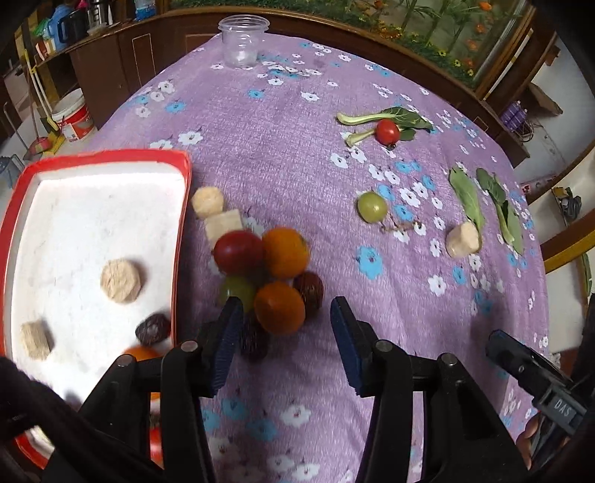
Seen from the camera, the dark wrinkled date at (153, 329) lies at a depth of 12.0 centimeters.
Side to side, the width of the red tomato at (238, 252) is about 3.1 centimeters.
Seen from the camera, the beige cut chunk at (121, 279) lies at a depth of 12.1 centimeters.
